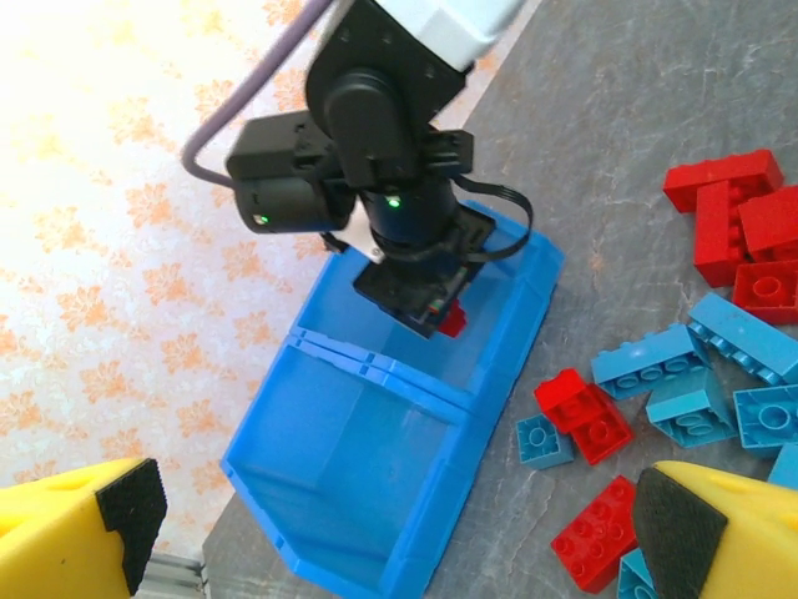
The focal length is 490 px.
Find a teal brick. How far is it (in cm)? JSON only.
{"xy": [769, 416], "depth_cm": 25.5}
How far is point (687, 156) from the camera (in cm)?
39.6
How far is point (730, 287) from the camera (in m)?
0.321
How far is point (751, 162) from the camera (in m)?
0.317
